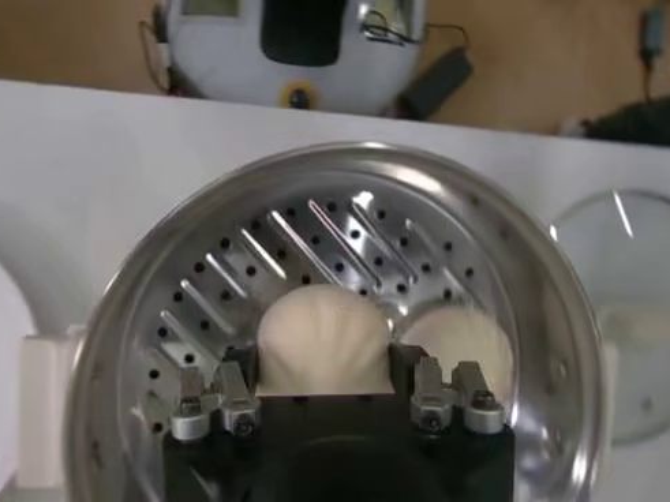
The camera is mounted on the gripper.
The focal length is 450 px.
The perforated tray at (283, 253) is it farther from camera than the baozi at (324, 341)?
yes
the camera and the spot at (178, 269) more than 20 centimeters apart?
yes
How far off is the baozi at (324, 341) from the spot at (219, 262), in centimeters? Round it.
11 centimeters
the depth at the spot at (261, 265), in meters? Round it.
0.30 meters
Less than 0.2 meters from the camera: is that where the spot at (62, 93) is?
no
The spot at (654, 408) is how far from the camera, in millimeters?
540 millimeters
